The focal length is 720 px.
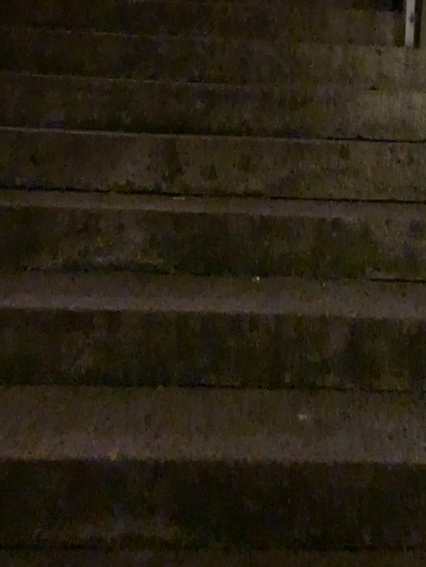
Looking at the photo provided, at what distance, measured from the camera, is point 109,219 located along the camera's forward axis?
1.73 metres

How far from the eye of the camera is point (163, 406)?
1.41m

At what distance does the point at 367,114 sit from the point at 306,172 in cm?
44

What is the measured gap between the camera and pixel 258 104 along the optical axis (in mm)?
2322

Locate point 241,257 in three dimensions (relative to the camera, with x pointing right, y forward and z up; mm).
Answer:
(70, 1764, 66)

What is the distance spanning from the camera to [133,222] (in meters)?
1.74

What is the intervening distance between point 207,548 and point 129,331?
1.47ft

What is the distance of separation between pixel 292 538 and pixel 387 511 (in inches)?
6.5

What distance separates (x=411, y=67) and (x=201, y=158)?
1.07m

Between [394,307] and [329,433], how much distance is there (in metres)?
0.39

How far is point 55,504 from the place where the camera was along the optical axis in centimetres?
120

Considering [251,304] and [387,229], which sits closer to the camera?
[251,304]

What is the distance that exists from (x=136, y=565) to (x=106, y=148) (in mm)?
1253

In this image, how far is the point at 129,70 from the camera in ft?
8.08

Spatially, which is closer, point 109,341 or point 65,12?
point 109,341

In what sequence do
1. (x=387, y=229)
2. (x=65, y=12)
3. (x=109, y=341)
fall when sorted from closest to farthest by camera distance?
(x=109, y=341)
(x=387, y=229)
(x=65, y=12)

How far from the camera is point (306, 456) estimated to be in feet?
4.04

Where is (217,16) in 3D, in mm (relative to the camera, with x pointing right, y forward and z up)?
(20, 2883, 1092)

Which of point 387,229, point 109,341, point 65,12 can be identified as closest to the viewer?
point 109,341

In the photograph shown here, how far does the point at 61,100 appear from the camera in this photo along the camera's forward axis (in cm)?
227

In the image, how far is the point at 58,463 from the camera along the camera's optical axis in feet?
3.90

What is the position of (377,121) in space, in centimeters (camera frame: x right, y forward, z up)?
(53, 230, 52)
